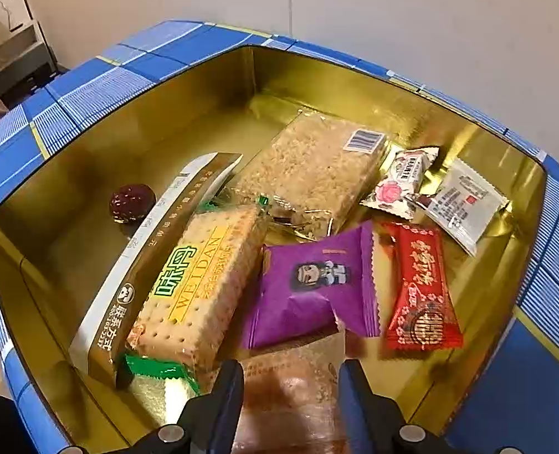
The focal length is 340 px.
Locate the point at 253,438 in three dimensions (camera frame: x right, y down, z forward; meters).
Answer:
(-0.010, 0.072, 0.100)

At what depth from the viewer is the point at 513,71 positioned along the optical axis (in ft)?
0.895

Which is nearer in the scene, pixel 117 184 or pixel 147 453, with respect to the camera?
pixel 147 453

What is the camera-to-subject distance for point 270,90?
0.995 feet

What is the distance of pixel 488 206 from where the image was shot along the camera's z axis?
0.584 feet

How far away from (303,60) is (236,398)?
0.262 metres

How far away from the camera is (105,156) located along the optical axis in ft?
0.765

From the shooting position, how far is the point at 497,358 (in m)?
0.145

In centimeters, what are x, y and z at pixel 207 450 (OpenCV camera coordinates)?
(-1.8, 5.2, 6.7)

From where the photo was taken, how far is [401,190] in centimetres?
19.4

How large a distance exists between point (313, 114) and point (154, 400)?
21.2 cm

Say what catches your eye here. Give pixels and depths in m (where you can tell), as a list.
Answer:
- purple packet (313, 290)
- pink candy (400, 184): 0.197 m
- red date (131, 202): 0.205 m
- rice-crisp bar (313, 168): 0.203 m
- brown stick pack (165, 235): 0.178 m
- gold-lined tin (37, 279): 0.186 m

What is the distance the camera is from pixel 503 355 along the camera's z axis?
0.479 feet

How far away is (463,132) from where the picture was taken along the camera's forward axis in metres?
0.212

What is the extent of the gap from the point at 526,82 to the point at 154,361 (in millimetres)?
406

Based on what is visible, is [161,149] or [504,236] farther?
[161,149]

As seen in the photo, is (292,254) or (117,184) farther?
(117,184)

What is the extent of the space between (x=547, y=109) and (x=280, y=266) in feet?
1.106
